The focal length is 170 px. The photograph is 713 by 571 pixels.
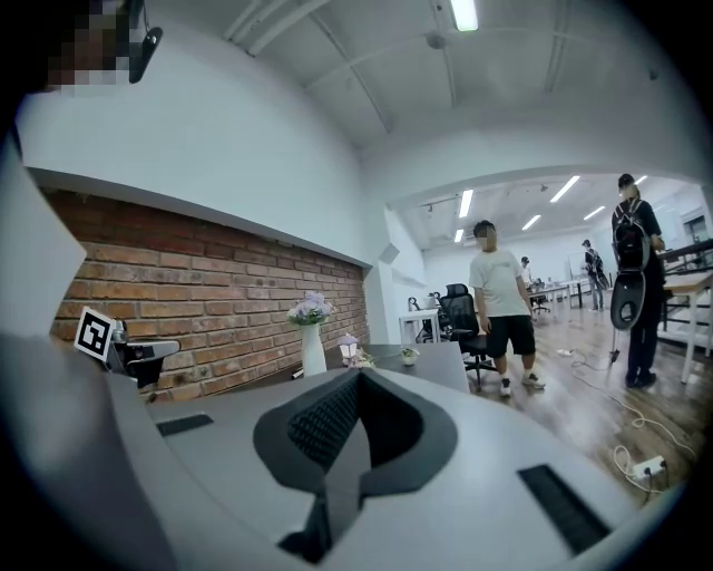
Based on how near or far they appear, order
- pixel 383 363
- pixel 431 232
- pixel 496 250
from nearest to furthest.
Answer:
pixel 383 363 → pixel 496 250 → pixel 431 232

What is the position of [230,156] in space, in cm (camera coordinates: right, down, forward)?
(-55.0, -54.9, 49.9)

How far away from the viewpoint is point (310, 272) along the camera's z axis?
1.070 metres

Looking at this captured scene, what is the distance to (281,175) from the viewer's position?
758mm

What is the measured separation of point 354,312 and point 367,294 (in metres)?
0.291

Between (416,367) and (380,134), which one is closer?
(416,367)

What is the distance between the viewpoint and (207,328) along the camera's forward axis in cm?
49.8

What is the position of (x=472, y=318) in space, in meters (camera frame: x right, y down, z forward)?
(1.364, 0.388, 1.793)

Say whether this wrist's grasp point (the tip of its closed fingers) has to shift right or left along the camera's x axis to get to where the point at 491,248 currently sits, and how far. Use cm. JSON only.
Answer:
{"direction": "right", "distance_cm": 121.4}

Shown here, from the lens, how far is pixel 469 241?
467.3cm

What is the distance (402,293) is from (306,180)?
266.0cm

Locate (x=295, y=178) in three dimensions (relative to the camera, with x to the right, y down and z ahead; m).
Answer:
(-0.377, -0.631, 0.857)

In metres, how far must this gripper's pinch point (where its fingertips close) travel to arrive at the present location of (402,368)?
0.646

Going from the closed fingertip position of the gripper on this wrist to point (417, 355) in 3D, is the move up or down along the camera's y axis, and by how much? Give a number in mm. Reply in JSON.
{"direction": "down", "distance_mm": 242}

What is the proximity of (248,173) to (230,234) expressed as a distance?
0.946 ft

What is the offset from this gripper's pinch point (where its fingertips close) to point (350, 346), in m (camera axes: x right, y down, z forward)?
(-0.026, 0.156, 0.459)

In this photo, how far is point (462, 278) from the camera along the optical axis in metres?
4.711

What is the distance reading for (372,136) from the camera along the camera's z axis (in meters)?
1.744

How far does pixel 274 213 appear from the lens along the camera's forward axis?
2.320ft

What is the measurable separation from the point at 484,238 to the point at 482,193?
8.383 ft

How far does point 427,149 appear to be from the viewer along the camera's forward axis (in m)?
1.517

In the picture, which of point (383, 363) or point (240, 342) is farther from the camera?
point (383, 363)

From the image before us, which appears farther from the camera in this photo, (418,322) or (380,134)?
(418,322)

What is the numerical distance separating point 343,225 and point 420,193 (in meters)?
0.995

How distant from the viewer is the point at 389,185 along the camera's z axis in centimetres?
171.5

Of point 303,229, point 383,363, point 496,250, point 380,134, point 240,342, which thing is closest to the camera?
point 240,342

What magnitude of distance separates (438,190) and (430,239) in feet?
11.873
